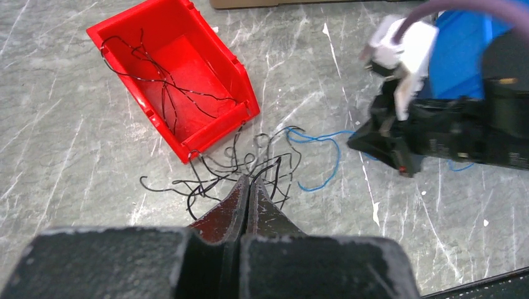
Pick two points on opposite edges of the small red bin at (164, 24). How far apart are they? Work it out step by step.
Physical size ≈ 11.8 cm
Edges: (135, 99), (218, 38)
Apparent size = sqrt((218 - 135)^2 + (99 - 38)^2) = 103 px
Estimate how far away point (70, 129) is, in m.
0.346
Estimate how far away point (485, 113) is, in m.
0.187
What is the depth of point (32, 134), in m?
0.338
